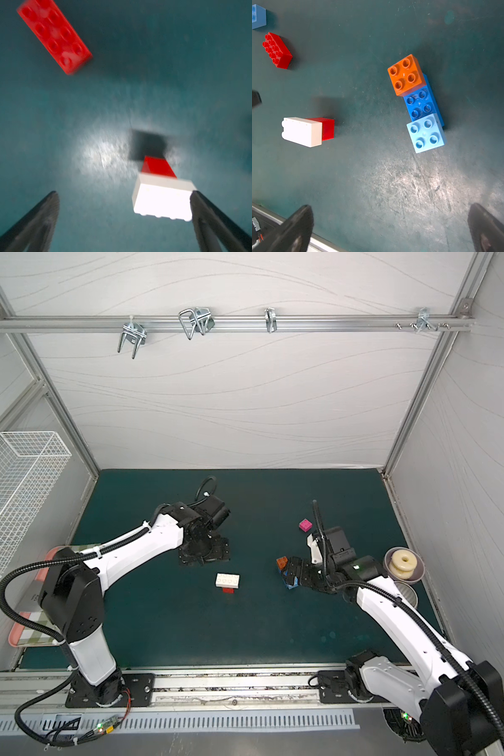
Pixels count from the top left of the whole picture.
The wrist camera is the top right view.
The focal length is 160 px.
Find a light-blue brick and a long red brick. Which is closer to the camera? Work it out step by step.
Light-blue brick: at (425, 133), depth: about 16.9 cm
Long red brick: at (277, 51), depth: about 31.1 cm
Compare the depths: 16.9 < 31.1
Closer to the camera: light-blue brick
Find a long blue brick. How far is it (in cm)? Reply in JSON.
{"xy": [420, 103], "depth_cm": 18.9}
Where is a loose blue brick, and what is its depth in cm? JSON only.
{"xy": [252, 16], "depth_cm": 34.4}
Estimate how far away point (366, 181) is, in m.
0.258
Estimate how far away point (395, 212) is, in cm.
23.7
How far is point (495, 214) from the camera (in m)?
0.179
